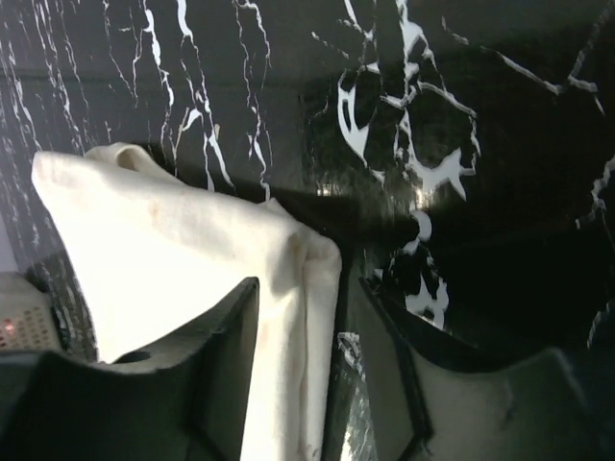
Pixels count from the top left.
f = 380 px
Horizontally, the cloth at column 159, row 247 is offset from the gripper to the left.
Counting only the direction the gripper points, the cloth is ahead of the jaw tips by 1.8 inches.
